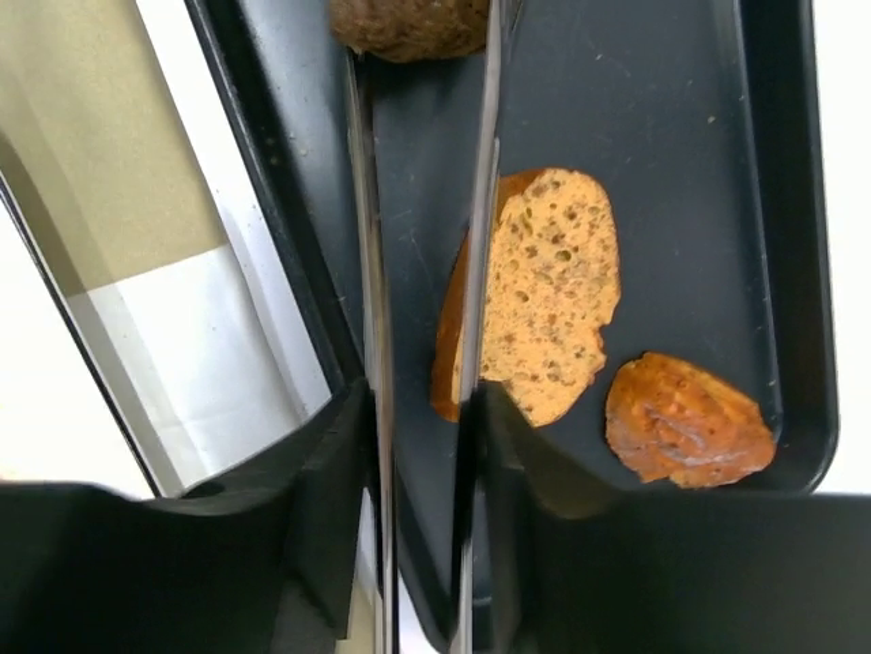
### Tell me if the bread at x=678, y=425 would slide into a 5 in opening without touching the sides.
yes

### Could you estimate how far the dark tray at x=678, y=101 is from the camera? I need it in inches.
9.4

